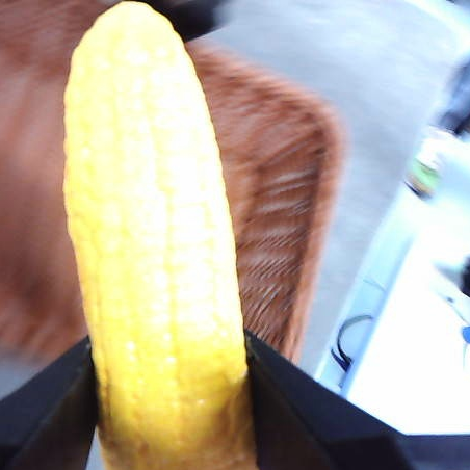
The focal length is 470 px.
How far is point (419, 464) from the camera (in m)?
0.053
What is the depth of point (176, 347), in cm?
10.0
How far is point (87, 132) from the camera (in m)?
0.099
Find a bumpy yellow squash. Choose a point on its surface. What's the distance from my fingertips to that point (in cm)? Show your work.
Where the fingertips would meet: at (170, 345), depth ≈ 13.3 cm
Bumpy yellow squash: at (154, 261), depth ≈ 9.7 cm
Ahead = object depth - fingertip depth = 9.7 - 13.3 = -3.6 cm
Right of the fingertips ≈ -0.3 cm
Down from the fingertips ≈ -2.5 cm
Distance = √(ahead² + right² + down²) = √((-3.6)² + (-0.3)² + (-2.5)²) = 4.4 cm
